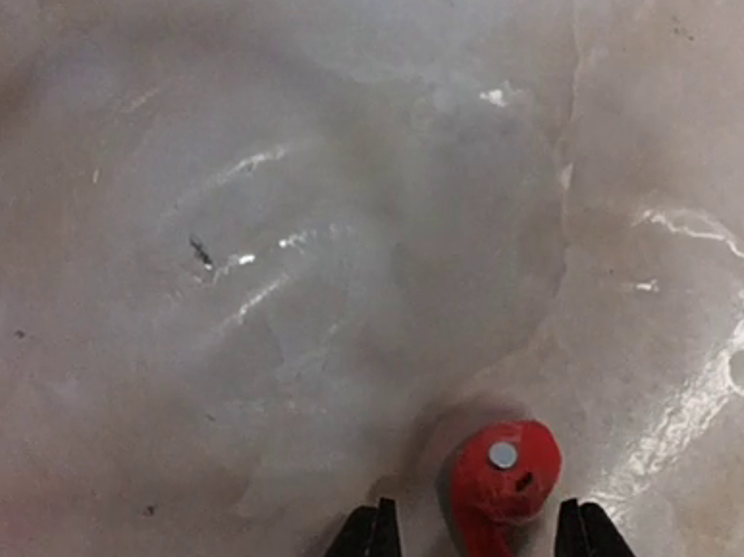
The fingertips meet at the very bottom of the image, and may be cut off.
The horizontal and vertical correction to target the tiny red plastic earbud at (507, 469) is 5 mm right and 6 mm up.
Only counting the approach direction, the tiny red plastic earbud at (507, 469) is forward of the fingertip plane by 8 mm.
